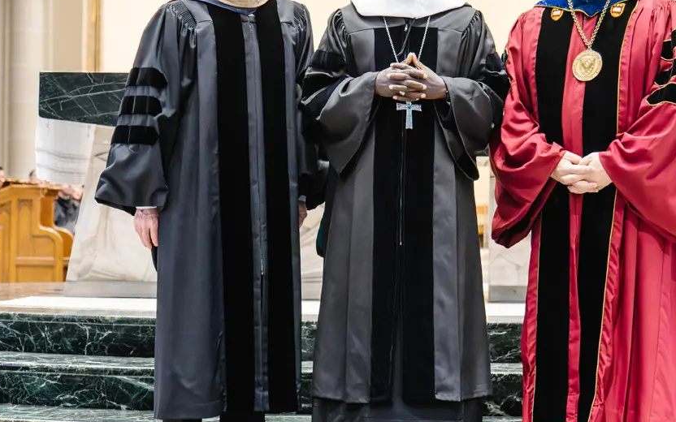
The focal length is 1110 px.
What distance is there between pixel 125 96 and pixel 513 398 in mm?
1763

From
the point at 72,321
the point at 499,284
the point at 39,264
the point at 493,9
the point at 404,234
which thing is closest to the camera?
the point at 404,234

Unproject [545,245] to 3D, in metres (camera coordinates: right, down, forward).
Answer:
(0.65, 0.11, 3.44)

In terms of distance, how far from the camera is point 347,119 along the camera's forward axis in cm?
329

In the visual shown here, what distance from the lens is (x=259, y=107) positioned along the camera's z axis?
3492 mm

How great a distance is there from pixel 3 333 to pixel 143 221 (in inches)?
58.3

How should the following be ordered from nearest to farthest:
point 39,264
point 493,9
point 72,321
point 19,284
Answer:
point 72,321 < point 19,284 < point 39,264 < point 493,9

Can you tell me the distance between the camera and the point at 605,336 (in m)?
3.36

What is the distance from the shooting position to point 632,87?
11.1ft

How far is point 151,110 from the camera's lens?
3.40 metres

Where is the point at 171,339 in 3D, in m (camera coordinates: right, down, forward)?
(-0.50, 0.39, 3.38)

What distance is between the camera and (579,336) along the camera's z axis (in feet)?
11.2

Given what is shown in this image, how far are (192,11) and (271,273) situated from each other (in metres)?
0.86

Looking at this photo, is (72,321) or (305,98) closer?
(305,98)

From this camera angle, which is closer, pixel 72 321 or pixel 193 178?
pixel 193 178

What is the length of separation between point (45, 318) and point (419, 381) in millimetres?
1912

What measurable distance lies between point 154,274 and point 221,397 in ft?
7.15

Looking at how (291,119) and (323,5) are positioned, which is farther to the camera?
(323,5)

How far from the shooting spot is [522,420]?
136 inches

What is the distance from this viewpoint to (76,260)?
556 cm

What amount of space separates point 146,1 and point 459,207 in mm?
10441

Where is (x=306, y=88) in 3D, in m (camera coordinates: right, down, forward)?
(-0.10, -0.38, 3.41)

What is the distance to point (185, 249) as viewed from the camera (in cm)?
343
